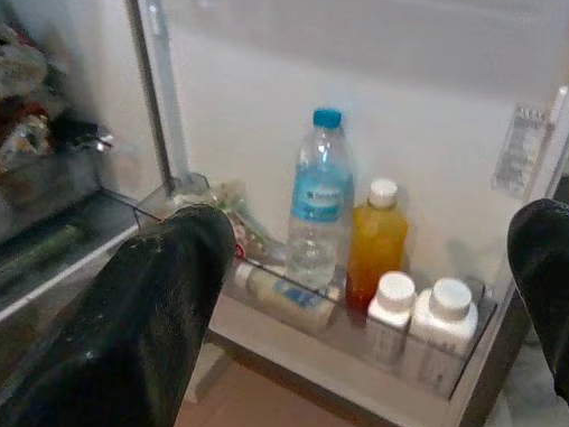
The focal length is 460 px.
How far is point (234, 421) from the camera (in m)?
0.88
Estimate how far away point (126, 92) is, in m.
0.66
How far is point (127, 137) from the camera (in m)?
0.71
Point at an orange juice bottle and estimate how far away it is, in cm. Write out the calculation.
Pixel: (376, 242)
Endpoints: (350, 242), (406, 247)
Size in the image = √((406 − 350)² + (247 − 242)²) = 56 px
Physical size ≈ 6.2 cm
Distance = focal length × physical size ÷ size in the image = 460 × 6.2 ÷ 56 = 50.9 cm
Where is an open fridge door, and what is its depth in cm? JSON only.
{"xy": [370, 40], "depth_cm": 44.9}
